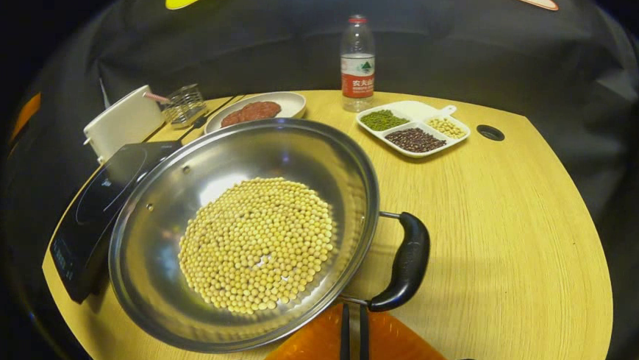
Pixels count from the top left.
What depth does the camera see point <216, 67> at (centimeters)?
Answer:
Somewhere near 56.9 centimeters.
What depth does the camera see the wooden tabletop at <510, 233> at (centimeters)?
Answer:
Somewhere near 18.3 centimeters.
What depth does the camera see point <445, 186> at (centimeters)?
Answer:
Somewhere near 25.3 centimeters.
